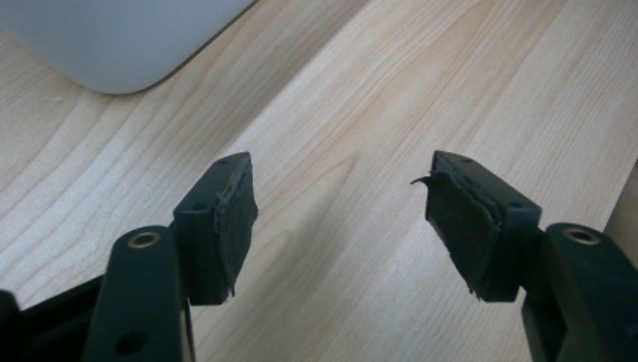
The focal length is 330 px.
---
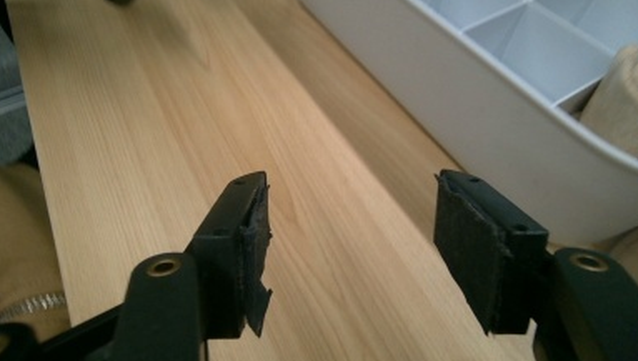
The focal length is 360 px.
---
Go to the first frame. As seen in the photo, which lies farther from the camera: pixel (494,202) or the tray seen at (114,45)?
tray seen at (114,45)
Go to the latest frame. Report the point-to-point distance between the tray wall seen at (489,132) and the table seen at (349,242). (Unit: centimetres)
8.9
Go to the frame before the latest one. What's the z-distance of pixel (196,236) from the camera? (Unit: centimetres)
7.1
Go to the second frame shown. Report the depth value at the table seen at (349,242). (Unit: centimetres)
19.5
